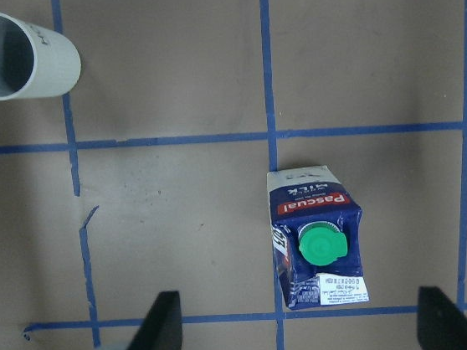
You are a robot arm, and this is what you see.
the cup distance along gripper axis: 0.226 metres
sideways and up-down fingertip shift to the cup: left 0.233 metres / up 0.128 metres
